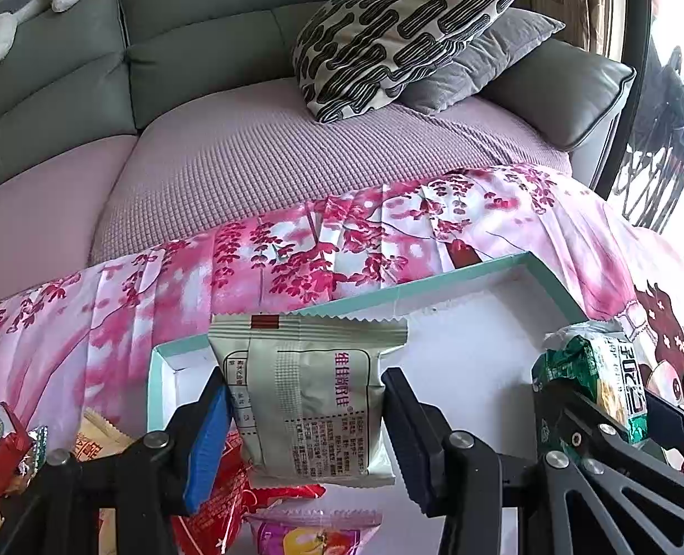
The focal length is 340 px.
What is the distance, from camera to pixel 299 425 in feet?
0.337

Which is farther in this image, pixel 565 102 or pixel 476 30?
pixel 565 102

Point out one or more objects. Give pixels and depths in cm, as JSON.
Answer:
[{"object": "grey packet", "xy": [312, 395], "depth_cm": 10.1}, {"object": "red packet", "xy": [218, 512], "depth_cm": 11.3}]

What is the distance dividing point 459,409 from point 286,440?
129 mm

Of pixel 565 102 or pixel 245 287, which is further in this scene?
pixel 565 102

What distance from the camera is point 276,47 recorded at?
2.252 ft

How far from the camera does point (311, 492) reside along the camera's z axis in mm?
153

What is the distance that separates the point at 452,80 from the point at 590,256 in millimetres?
350

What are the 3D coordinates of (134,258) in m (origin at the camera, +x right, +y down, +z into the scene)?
(-0.212, -0.021, 0.305)

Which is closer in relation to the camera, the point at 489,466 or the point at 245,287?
the point at 489,466

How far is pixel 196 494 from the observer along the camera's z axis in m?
0.062

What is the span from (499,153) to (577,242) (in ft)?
0.714

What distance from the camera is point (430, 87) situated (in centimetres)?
46.1

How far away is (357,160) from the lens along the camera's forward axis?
402 millimetres

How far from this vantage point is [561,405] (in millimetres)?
109

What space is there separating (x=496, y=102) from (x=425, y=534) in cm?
66.8

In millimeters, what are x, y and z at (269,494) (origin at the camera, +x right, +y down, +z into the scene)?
(-33, 106, 140)

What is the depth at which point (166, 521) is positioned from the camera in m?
0.048
